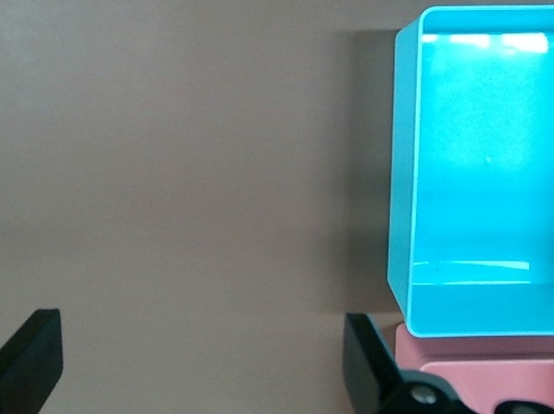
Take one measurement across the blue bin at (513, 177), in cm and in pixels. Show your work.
True size ≈ 32.0 cm
Edge pixels: (511, 6), (511, 335)
Size in the image = 335 - 6 = 329 px
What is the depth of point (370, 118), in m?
0.542
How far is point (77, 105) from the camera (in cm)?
54.2
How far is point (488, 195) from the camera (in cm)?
55.5
